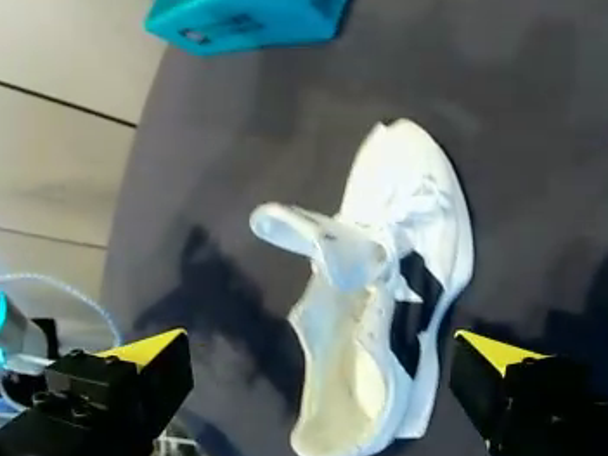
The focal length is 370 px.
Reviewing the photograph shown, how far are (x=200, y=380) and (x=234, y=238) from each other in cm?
23.5

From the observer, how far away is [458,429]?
270 millimetres

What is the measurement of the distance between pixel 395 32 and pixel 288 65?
169 millimetres

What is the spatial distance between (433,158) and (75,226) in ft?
6.08

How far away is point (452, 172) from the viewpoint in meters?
0.29

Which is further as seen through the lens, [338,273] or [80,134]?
[80,134]

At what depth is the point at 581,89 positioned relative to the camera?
230 mm

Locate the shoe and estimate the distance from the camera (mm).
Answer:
[375, 281], 235 mm

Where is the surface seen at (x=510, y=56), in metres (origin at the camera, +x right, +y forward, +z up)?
(0.194, 0.276, 0.160)

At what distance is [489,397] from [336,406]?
0.749 ft

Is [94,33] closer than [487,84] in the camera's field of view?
No

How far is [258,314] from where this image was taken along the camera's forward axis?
451 millimetres

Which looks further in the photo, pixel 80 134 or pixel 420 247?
pixel 80 134

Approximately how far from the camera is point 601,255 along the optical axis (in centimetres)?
21.4

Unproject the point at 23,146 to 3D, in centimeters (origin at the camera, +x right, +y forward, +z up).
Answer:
(-122.3, 120.7, 32.6)

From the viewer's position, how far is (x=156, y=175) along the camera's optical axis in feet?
2.29

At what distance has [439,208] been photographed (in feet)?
0.87

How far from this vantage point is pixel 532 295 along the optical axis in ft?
0.82
